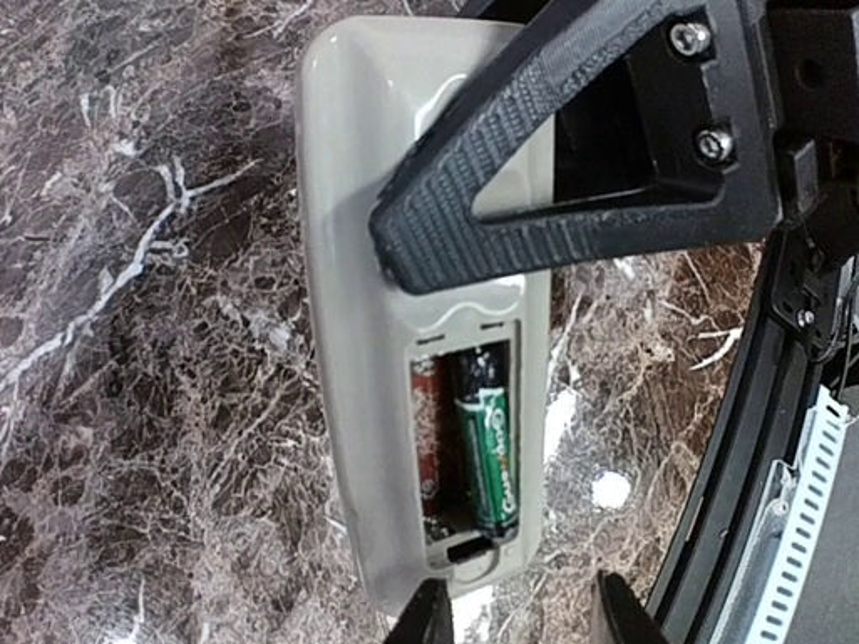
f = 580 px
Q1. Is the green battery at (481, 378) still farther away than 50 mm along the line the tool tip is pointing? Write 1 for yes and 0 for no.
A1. 0

